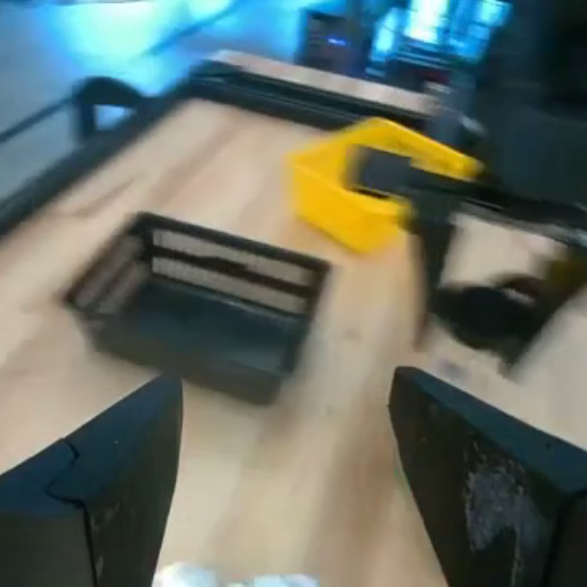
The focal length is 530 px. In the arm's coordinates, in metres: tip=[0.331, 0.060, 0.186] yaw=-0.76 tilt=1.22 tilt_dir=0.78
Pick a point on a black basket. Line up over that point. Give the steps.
Black basket: pixel (193, 299)
Where the gripper would land: below the picture
Error right in the picture ≈ -0.039 m
Error up in the picture ≈ 0.241 m
Picture right, in the arm's axes = (cos(yaw), sin(yaw)) = (cos(-0.76), sin(-0.76)) = (0.725, -0.689)
Picture up, in the arm's axes = (-sin(yaw), cos(yaw)) = (0.689, 0.725)
Move = error right · picture right + error up · picture up = -0.039 · (0.725, -0.689) + 0.241 · (0.689, 0.725) = (0.138, 0.202) m
Target = tip + move = (0.331, 0.060) + (0.138, 0.202) = (0.469, 0.262) m
Length of the move = √(0.138² + 0.202²) = 0.245 m
Already lined up (within 0.02 m)? 0.245 ≥ 0.02, so no
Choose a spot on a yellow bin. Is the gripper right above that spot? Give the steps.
Yellow bin: pixel (362, 219)
Where the gripper would land: below the picture
Error right in the picture ≈ 0.096 m
Error up in the picture ≈ 0.307 m
Picture right, in the arm's axes = (cos(yaw), sin(yaw)) = (cos(-0.76), sin(-0.76)) = (0.725, -0.689)
Picture up, in the arm's axes = (-sin(yaw), cos(yaw)) = (0.689, 0.725)
Move = error right · picture right + error up · picture up = 0.096 · (0.725, -0.689) + 0.307 · (0.689, 0.725) = (0.281, 0.156) m
Target = tip + move = (0.331, 0.060) + (0.281, 0.156) = (0.612, 0.216) m
Length of the move = √(0.281² + 0.156²) = 0.321 m
Lined up (within 0.02 m)? 0.321 ≥ 0.02, so no
